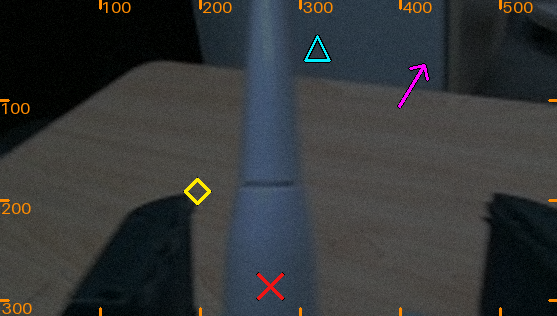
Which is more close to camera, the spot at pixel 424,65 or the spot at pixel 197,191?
The spot at pixel 197,191.
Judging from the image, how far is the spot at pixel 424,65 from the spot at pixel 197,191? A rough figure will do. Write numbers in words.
Forty-seven inches.
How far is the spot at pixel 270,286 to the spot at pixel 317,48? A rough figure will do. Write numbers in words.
Fifty-eight inches.
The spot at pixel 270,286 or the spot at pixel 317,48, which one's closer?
The spot at pixel 270,286.
